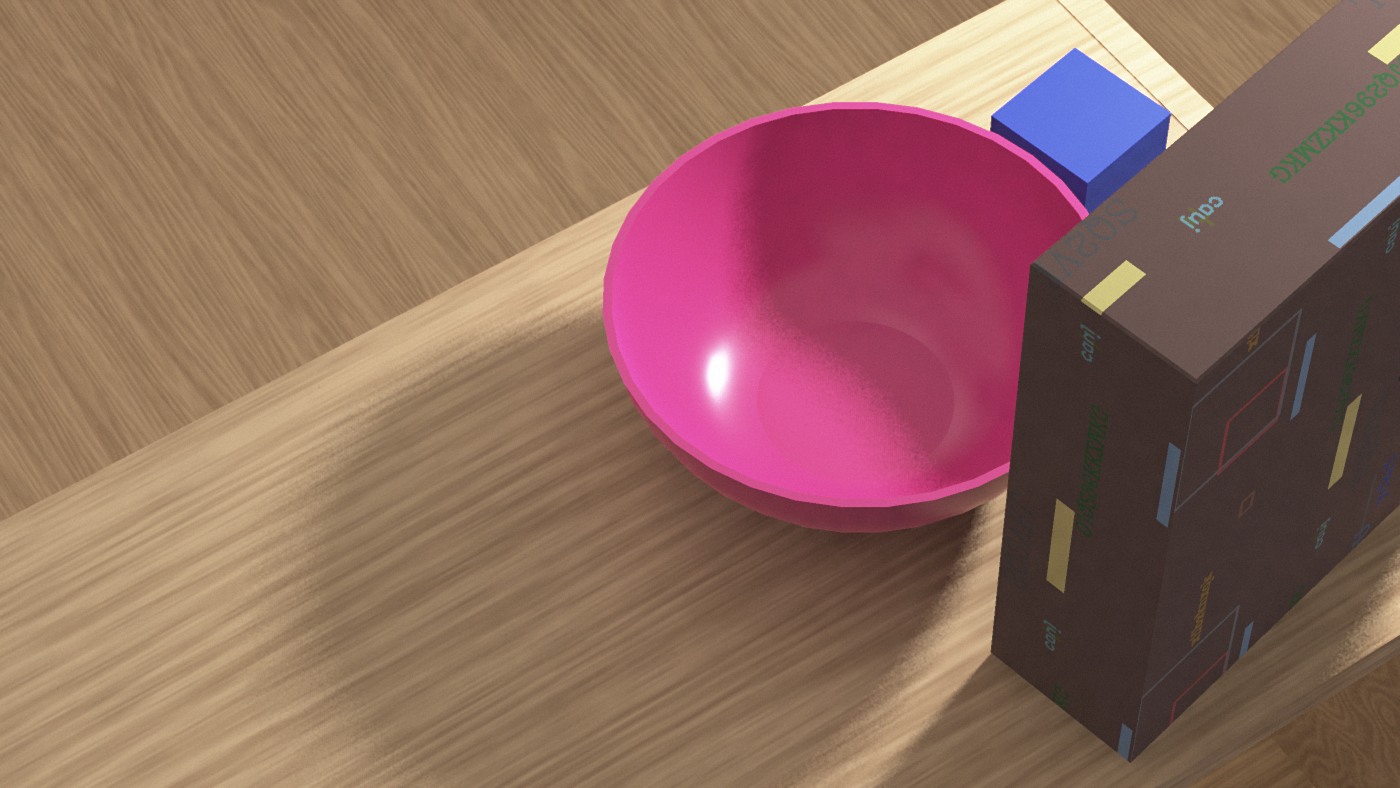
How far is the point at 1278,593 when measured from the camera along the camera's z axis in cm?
103.2

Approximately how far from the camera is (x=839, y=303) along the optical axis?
1.12 m

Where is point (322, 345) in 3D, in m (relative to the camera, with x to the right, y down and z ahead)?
(-0.313, -0.040, 2.775)

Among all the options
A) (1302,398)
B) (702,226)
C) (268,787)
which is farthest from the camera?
(702,226)

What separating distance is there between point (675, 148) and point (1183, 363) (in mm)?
2045

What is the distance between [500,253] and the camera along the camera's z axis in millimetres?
2830

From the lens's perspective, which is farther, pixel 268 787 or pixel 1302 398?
pixel 268 787

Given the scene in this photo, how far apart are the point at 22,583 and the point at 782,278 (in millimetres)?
269

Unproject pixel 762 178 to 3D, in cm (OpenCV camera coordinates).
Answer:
(2.1, -7.2, 111.1)

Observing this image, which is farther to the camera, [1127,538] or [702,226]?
[702,226]

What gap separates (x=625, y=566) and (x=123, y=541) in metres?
0.16

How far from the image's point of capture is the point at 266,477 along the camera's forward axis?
1.09 metres

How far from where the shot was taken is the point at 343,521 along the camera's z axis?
1079 mm

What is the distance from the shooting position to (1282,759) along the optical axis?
4.397ft

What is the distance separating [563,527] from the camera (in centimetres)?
107.6

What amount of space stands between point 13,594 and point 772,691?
24.4 centimetres

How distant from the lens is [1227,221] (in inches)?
35.24

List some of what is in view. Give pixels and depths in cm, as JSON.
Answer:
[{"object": "bowl", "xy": [836, 310], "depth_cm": 112.0}]
